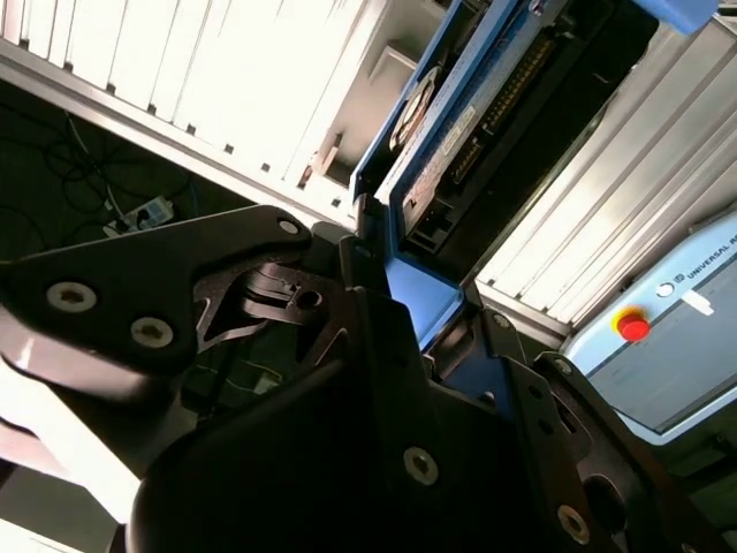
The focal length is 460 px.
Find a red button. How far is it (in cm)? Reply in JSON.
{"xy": [633, 327], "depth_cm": 48.5}
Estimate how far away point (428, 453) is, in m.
0.070
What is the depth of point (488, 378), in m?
0.106
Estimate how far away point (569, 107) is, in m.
0.113
